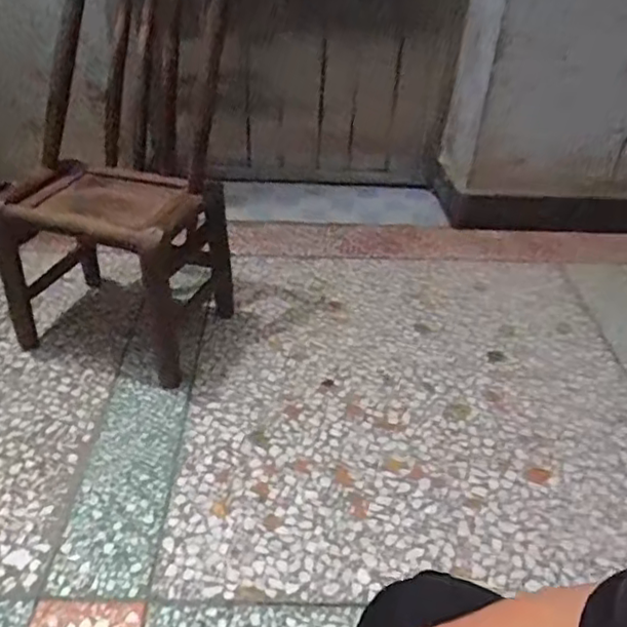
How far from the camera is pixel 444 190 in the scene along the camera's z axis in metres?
1.882

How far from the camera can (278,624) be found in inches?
33.42

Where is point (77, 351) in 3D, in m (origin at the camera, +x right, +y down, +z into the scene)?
(-0.466, 0.075, 1.246)

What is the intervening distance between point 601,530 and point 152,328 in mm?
869

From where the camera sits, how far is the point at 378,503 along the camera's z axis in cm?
101.3

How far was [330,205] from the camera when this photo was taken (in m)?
1.854

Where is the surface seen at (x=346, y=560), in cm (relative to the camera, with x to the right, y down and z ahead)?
(4.7, 35.9, 93.1)

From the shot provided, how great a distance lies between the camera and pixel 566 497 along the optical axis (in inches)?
41.41

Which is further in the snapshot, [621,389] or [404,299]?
[404,299]

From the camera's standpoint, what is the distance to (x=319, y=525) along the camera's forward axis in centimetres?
97.8

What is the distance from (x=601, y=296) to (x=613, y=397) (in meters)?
0.354

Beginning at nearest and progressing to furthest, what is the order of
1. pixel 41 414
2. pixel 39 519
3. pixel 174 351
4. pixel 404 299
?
pixel 39 519, pixel 41 414, pixel 174 351, pixel 404 299

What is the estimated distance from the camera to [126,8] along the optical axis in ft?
3.852

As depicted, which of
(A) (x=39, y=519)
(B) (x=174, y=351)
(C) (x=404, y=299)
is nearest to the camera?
(A) (x=39, y=519)

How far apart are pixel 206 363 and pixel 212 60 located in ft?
1.832

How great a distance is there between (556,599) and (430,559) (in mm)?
652

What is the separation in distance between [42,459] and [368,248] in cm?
90.1

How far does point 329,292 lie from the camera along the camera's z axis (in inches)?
57.17

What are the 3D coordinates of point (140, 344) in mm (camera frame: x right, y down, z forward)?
(-342, 61, 1249)

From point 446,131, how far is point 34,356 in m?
1.098

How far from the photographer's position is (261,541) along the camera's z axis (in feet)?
3.115

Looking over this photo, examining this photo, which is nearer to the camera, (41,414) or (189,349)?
(41,414)
